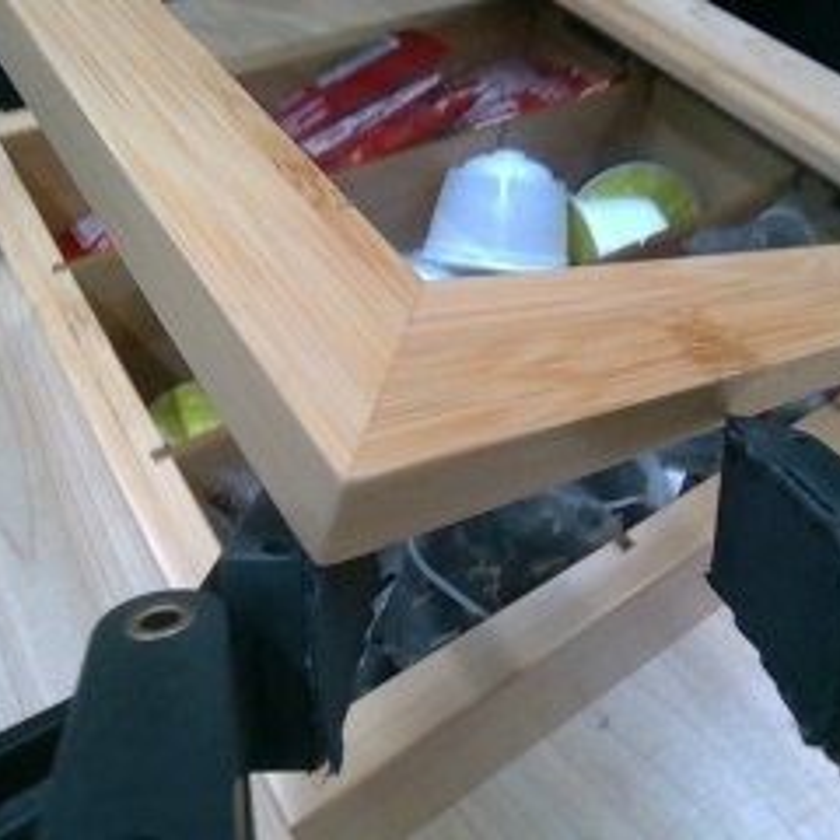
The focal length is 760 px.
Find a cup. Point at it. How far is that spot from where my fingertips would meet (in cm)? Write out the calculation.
Where the fingertips would meet: at (541, 464), depth ≈ 11.2 cm
Cup: at (495, 232), depth ≈ 22.5 cm
Ahead = object depth − fingertip depth = 22.5 − 11.2 = 11.3 cm
Right of the fingertips ≈ -0.5 cm
Down from the fingertips ≈ -6.2 cm
Straight-line distance = √(ahead² + right² + down²) = √(11.3² + (-0.5)² + (-6.2)²) = 12.9 cm
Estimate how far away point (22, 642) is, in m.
0.20
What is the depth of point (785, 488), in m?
0.08
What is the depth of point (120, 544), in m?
0.23
